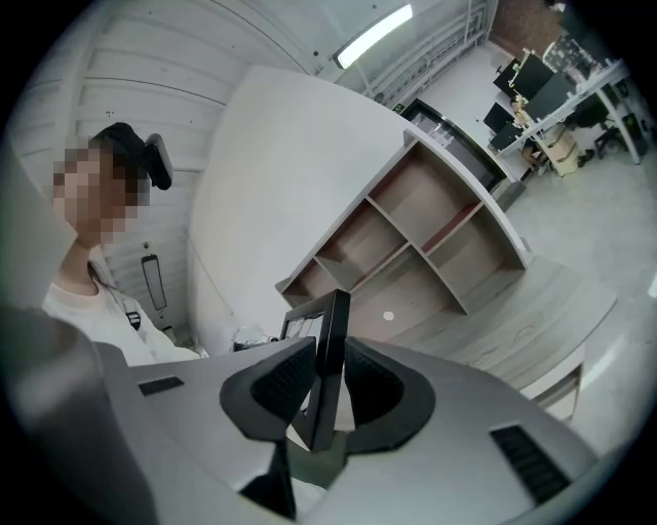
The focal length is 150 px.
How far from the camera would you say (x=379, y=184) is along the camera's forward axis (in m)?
0.545

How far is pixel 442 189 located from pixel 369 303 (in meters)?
0.613

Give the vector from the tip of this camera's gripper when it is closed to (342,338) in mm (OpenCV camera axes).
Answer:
(16, 6, 4)

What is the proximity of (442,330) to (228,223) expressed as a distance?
5.094ft

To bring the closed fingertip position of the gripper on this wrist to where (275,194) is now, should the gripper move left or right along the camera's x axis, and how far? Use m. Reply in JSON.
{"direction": "left", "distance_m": 0.324}

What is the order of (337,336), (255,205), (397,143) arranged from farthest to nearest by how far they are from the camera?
(255,205) > (397,143) > (337,336)

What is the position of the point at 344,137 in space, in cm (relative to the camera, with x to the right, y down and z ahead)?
(6.8, -58.8, 62.5)

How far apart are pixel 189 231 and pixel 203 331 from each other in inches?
75.17

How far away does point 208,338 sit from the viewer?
2.229 metres

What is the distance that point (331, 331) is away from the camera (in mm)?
111

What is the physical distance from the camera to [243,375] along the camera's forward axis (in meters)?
0.053

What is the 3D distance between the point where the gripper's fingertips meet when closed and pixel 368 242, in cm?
63.5

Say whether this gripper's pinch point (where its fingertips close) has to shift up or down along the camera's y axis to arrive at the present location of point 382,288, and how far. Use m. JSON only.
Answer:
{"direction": "down", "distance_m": 0.079}

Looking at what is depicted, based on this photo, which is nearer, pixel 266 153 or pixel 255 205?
pixel 266 153

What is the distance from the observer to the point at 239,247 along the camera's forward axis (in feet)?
3.757

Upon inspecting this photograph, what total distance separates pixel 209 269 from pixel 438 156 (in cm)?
207.4

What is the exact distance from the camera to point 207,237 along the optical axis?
4.468 ft

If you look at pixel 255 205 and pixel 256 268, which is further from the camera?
pixel 256 268

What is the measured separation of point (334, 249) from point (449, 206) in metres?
0.551

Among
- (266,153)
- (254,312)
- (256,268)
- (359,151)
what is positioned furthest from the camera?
(254,312)

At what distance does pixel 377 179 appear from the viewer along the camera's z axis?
0.529m

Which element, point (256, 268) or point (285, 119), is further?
point (256, 268)

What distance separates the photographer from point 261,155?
2.806 feet

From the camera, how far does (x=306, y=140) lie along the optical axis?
708 mm

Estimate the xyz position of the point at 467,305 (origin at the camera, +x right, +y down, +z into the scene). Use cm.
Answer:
(52.9, 16.9, 47.0)

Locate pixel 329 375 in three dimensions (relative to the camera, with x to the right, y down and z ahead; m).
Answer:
(-0.001, 0.085, 0.100)

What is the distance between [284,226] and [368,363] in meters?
0.909
